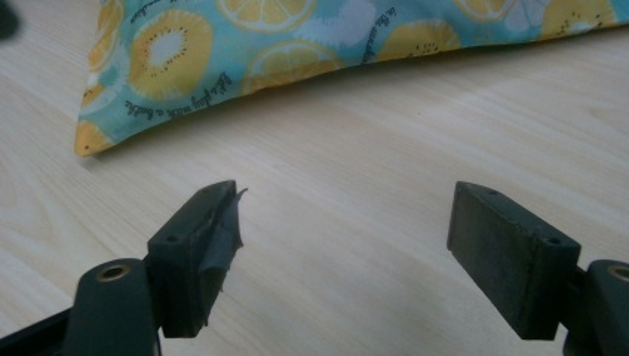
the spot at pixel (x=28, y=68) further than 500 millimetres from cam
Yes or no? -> No.
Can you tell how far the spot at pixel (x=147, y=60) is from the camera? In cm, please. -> Somewhere near 16.2 centimetres.
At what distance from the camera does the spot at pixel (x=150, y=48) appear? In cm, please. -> It's roughly 16.3 centimetres from the lens.
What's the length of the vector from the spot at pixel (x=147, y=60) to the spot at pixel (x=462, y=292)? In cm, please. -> It comes to 17.9 centimetres.
